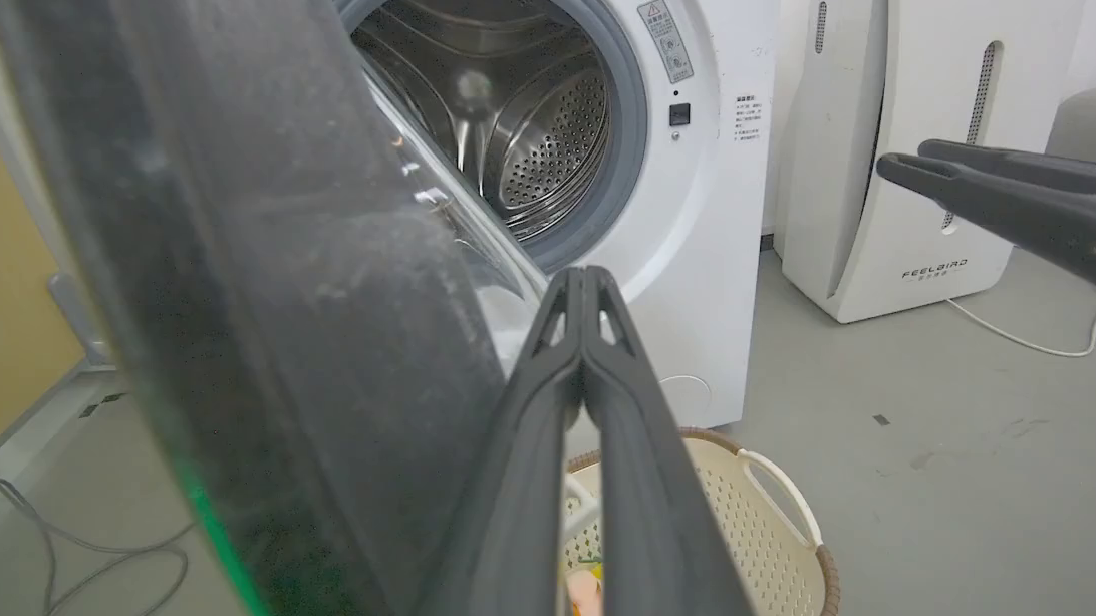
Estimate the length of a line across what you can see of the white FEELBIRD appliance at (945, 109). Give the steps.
Actual size ≈ 41.5 cm
Edges: (798, 87), (1050, 125)
Size in the image = √((1050 − 798)² + (125 − 87)²) = 255 px
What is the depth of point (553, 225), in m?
0.565
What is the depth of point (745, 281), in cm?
60.2
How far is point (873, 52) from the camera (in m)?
0.717
